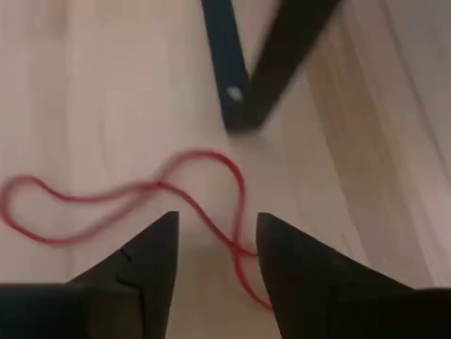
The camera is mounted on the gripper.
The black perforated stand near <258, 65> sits 54 mm from the gripper's fingertips.
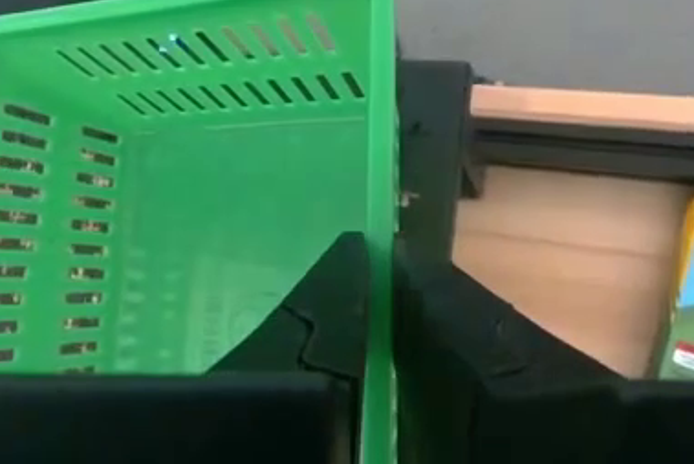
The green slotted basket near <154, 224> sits 94 mm from the gripper's fingertips.
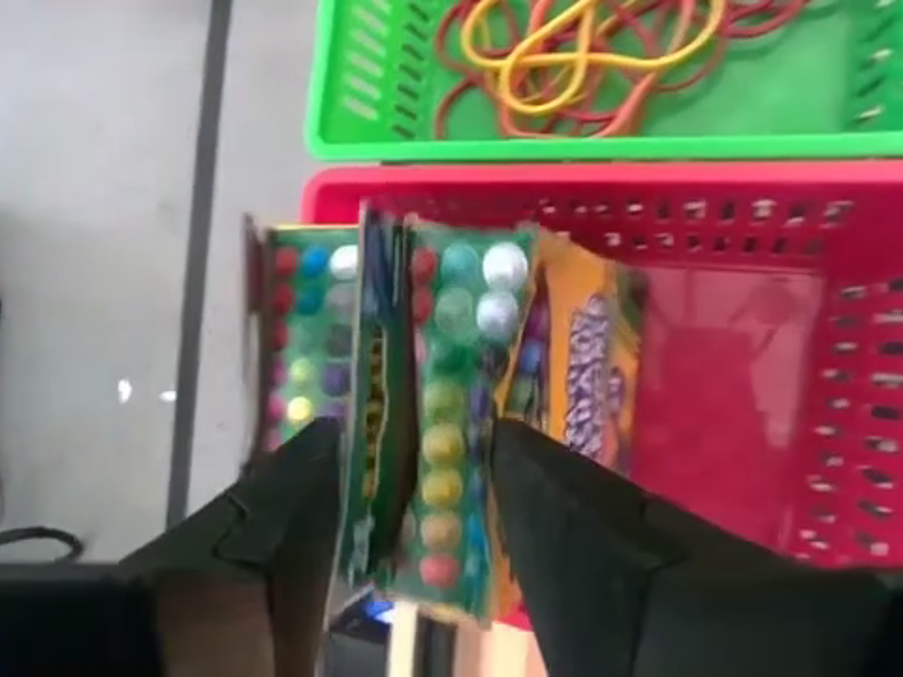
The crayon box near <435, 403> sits 9 mm from the gripper's fingertips.
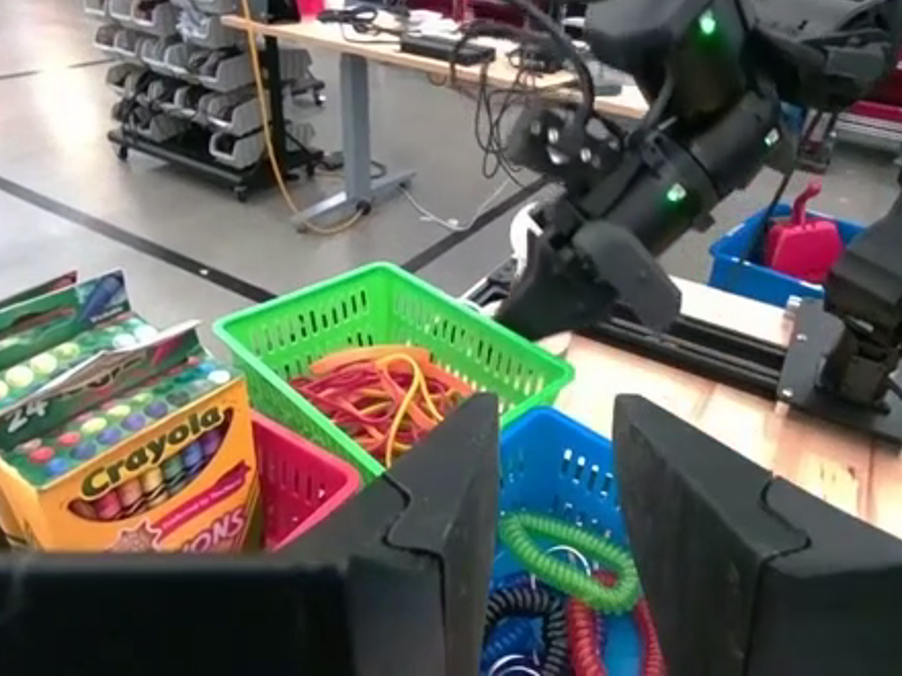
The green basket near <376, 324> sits 288 mm from the gripper's fingertips.
